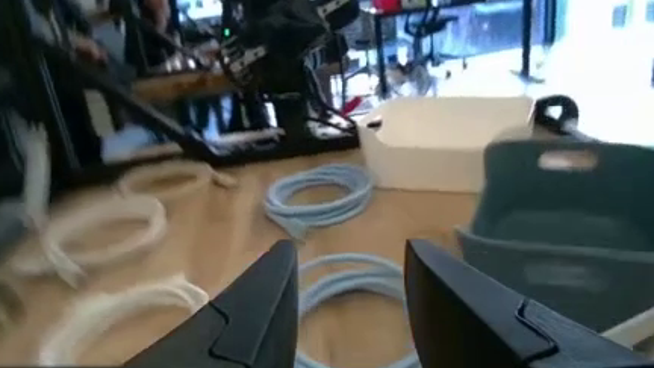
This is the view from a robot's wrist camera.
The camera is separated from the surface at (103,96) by 0.71m.
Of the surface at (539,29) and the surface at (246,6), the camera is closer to the surface at (246,6).
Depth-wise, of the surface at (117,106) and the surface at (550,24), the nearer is the surface at (117,106).
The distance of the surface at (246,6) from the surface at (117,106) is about 0.27m.
